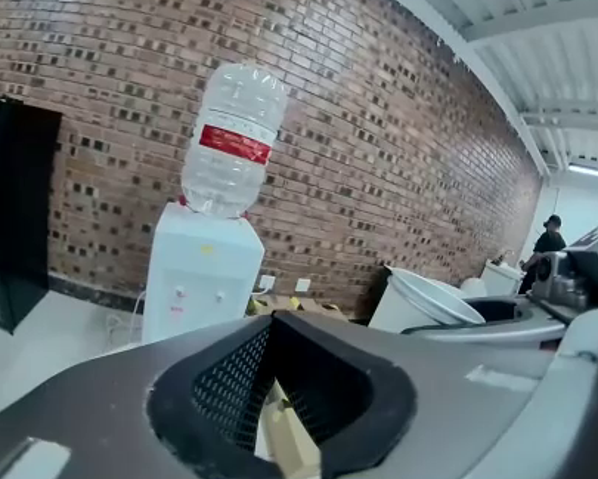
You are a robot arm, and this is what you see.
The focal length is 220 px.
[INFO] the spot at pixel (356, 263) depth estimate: 1548 millimeters
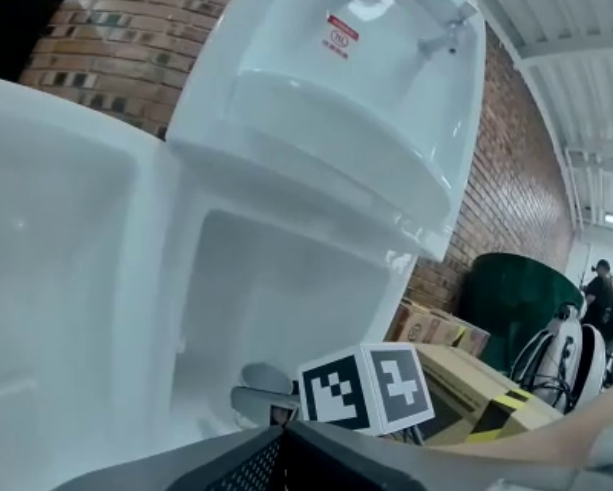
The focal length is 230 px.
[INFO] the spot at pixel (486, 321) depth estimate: 1042 millimeters
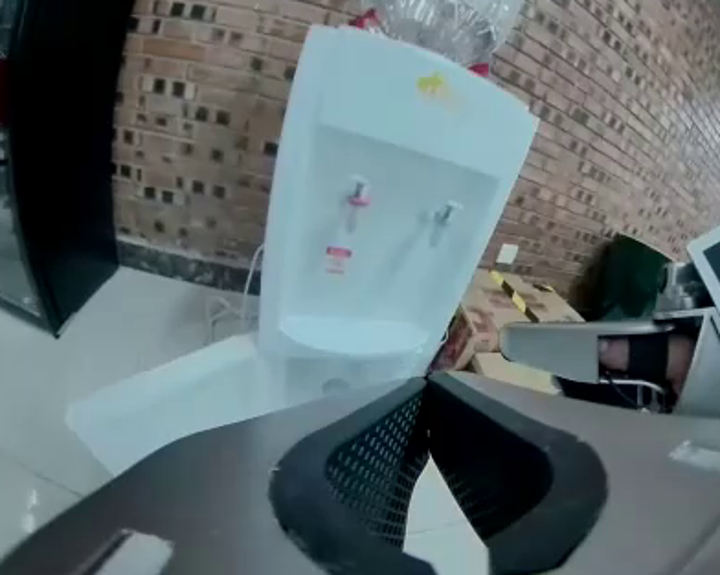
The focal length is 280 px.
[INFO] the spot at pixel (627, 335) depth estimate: 95 millimeters
